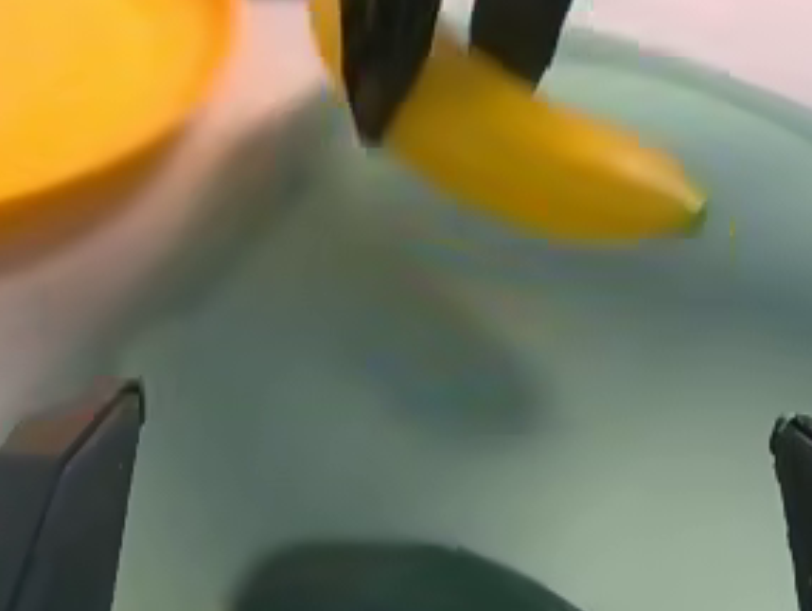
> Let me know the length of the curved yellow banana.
3.0 inches
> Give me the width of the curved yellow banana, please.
1.3 inches
